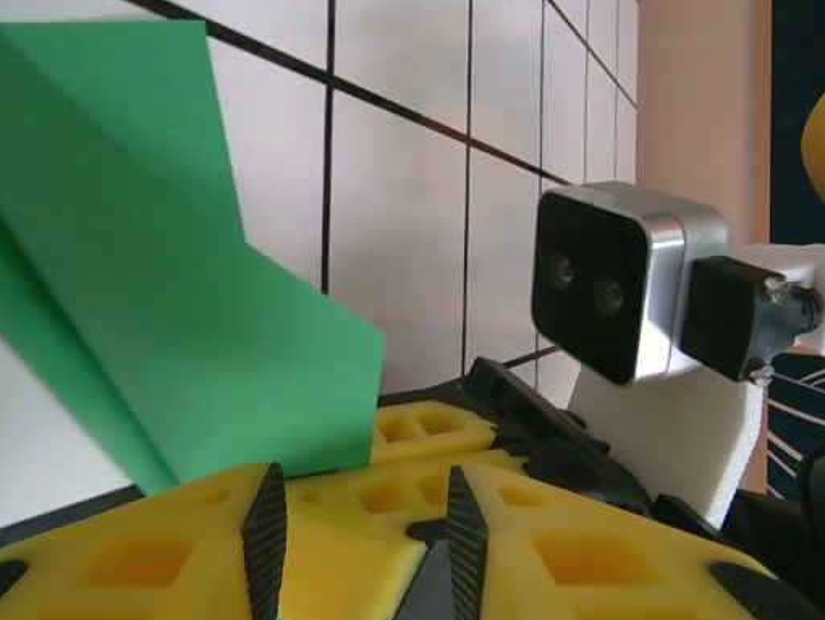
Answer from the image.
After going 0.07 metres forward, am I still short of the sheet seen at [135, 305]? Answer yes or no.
no
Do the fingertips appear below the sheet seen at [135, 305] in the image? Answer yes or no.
yes
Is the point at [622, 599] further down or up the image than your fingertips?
down
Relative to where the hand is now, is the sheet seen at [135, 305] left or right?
left
